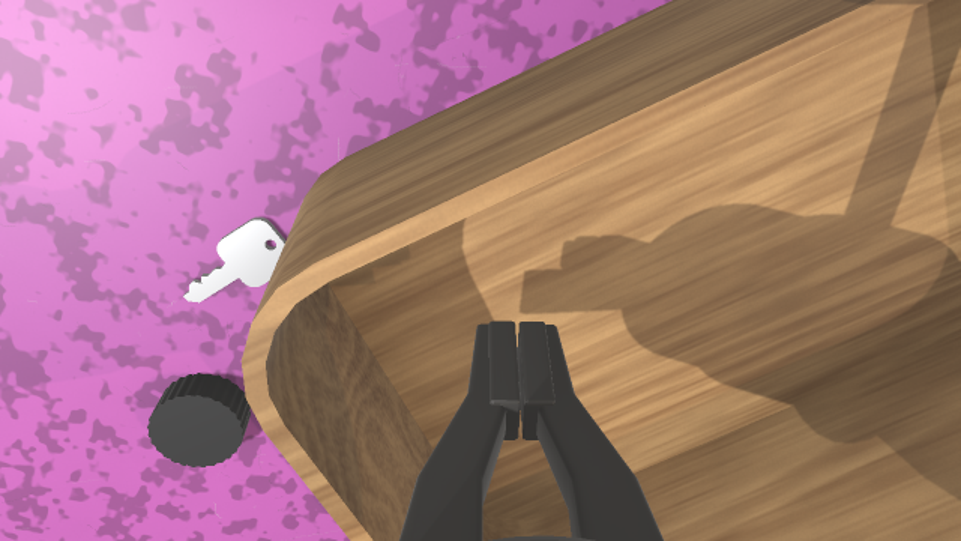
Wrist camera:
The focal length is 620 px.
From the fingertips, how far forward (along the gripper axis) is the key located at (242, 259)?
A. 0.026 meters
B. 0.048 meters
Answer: B.
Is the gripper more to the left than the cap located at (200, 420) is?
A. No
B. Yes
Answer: A.
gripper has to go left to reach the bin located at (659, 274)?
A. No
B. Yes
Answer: A.
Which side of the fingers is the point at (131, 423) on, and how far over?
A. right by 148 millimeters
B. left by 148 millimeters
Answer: B.
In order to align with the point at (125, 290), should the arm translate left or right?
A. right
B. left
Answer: B.
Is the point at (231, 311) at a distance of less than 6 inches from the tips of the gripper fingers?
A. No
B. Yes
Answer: B.
